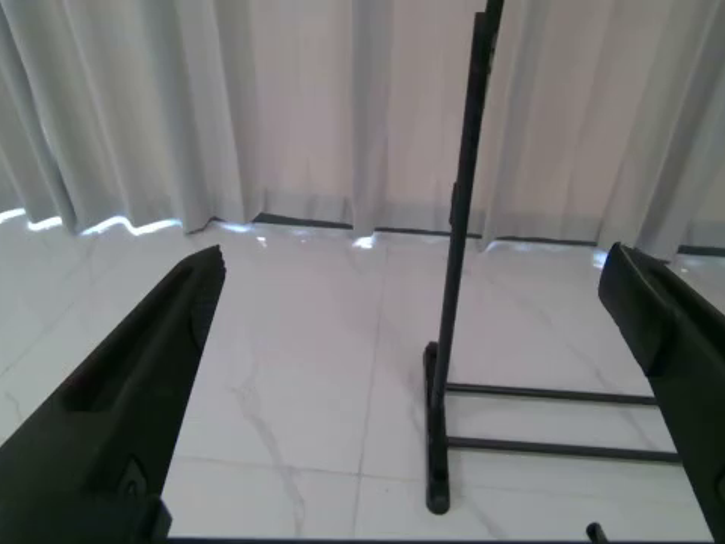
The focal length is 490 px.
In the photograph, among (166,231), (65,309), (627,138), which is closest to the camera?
(65,309)

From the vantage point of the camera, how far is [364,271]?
144.5 cm

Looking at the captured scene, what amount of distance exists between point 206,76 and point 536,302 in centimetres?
111.3

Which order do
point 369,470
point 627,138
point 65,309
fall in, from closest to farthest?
point 369,470 → point 65,309 → point 627,138

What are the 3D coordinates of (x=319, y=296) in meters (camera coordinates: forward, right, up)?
(1.336, -0.114, -0.068)

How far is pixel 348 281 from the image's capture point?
1.392m

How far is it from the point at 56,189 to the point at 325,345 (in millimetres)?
1009

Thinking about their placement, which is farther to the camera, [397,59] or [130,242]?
[130,242]

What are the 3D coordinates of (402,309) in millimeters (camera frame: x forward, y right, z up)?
(1301, 109, -99)

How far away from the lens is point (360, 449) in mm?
936

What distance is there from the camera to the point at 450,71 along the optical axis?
1.342m

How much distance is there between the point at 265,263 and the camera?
4.785 ft

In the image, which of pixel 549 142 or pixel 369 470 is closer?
pixel 369 470

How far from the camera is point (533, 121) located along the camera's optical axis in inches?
55.16

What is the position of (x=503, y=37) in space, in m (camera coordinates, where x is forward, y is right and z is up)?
(1.261, 0.370, 0.613)

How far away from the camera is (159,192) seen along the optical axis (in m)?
1.579

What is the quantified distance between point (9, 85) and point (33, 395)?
87.0 centimetres

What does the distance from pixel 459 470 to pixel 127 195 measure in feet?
4.196

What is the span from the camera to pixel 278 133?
58.53 inches

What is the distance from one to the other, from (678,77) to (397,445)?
118.1 centimetres

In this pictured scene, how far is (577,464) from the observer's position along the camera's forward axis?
0.913m

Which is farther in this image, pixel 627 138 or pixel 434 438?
pixel 627 138

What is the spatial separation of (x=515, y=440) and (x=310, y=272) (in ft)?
2.406
